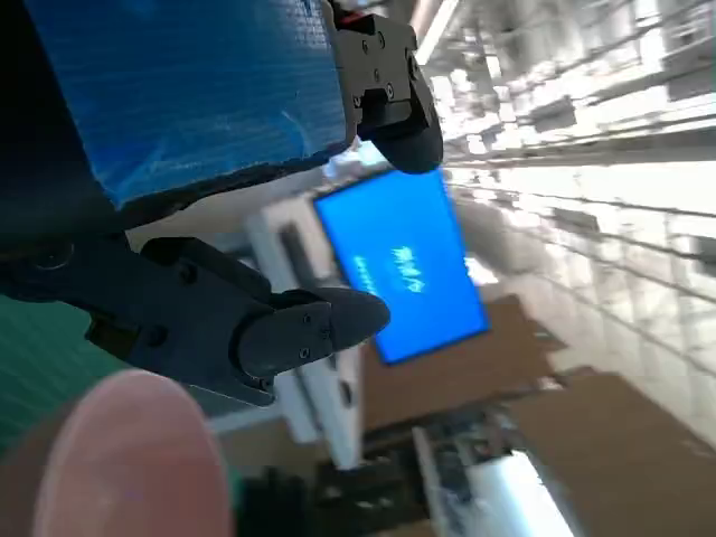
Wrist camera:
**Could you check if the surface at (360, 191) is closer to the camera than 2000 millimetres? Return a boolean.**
true

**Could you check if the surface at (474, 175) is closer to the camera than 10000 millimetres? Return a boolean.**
true

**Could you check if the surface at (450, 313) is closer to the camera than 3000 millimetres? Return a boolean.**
true

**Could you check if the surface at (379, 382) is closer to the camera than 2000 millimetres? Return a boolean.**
false

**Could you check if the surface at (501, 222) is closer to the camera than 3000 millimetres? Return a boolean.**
false

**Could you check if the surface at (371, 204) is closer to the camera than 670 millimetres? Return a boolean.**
false

